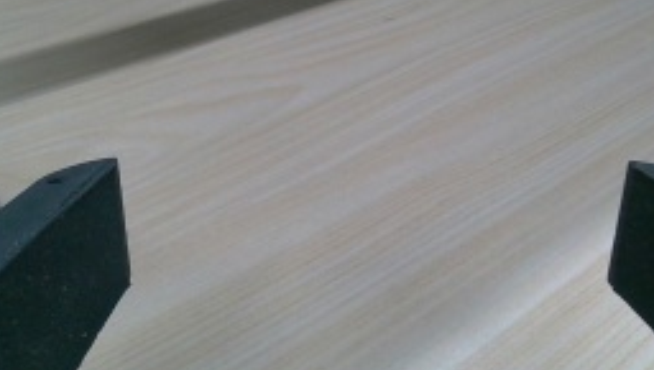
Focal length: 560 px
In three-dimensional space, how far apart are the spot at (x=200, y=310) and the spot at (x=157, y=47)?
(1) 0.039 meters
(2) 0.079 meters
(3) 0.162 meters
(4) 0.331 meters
3
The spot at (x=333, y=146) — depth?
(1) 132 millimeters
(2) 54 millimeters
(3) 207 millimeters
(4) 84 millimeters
3
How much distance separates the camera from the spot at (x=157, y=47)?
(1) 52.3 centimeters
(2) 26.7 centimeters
2
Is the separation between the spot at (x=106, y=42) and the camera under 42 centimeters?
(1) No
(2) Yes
2
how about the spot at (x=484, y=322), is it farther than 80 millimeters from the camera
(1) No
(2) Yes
2
